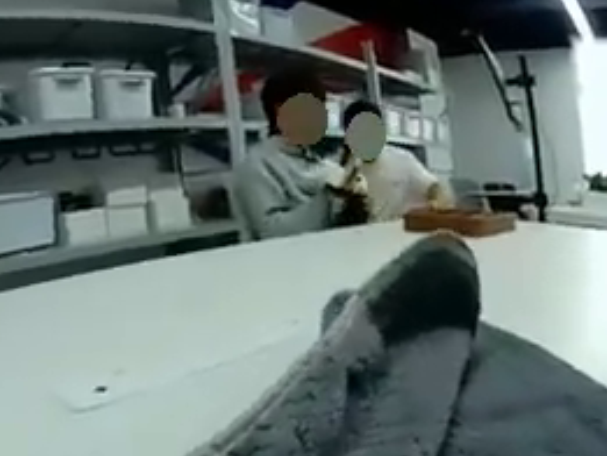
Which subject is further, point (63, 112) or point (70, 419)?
point (63, 112)

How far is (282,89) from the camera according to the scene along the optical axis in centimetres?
207.3

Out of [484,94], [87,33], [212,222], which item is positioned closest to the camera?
[87,33]

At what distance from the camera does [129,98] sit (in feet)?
7.222

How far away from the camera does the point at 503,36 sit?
569.6 cm

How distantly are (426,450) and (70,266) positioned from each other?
2663 mm

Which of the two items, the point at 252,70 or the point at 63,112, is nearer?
the point at 63,112

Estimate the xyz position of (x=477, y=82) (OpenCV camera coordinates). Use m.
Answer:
(2.325, -1.922, 5.892)

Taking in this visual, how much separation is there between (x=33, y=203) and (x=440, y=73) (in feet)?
16.403

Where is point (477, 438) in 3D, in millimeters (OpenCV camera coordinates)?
(105, 108, 248)

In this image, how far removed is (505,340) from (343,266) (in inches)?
19.29

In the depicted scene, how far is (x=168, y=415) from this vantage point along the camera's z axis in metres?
0.292

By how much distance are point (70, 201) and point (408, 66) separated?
404.7cm

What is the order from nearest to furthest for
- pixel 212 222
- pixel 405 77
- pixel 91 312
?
1. pixel 91 312
2. pixel 212 222
3. pixel 405 77

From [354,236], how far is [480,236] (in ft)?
1.166

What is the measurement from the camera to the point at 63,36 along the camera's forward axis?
2255 millimetres

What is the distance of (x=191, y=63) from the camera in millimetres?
3271

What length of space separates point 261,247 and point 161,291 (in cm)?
47.4

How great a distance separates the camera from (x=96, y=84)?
210.3cm

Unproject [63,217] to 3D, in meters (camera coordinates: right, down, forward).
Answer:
(-1.166, -0.085, 2.232)

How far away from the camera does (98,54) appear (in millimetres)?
2734

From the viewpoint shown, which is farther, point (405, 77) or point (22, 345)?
point (405, 77)

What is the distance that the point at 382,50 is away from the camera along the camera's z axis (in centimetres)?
527.1
